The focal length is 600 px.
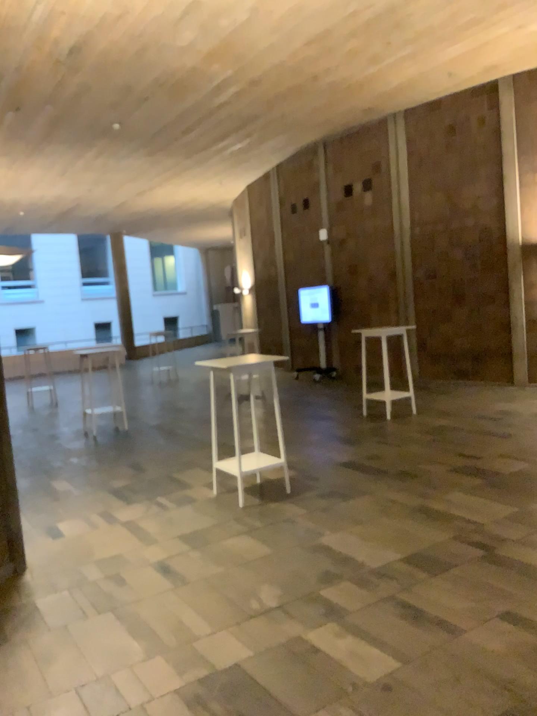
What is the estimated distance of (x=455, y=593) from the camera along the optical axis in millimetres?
3186

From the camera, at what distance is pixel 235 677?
2.63 metres

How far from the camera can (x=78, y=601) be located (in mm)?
3463

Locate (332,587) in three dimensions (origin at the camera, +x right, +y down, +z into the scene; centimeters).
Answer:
(36, 132, 335)

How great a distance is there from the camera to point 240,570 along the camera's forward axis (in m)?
3.66

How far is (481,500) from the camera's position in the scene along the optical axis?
14.8 ft

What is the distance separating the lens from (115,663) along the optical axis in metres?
2.83

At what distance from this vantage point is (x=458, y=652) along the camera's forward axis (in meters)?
2.67

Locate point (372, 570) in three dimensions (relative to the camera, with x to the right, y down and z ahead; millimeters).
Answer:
(611, 1286, 3514)

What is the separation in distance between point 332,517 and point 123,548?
150cm

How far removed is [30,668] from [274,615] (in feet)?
3.90

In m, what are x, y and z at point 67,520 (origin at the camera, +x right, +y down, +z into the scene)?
(-1.60, 1.36, 4.80)

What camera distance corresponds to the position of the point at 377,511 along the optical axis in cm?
445

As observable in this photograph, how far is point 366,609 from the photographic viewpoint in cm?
309
